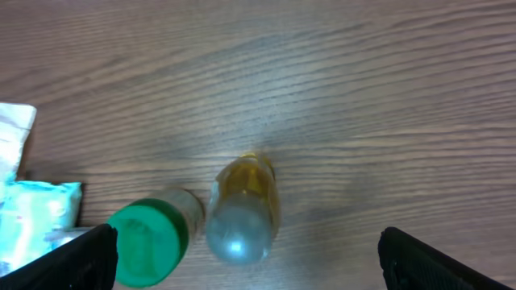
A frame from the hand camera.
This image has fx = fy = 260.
Operator: How far forward must the end effector still travel before its fingertips come level with the bottle at column 243, row 225? In centimetres, please. Return JSON.
Robot: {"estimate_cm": 2.2}
Operator: How far left or right of the fingertips is the bottle at column 243, row 225? In centimetres, please. Return JSON. Positive means right.
Robot: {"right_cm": -0.6}
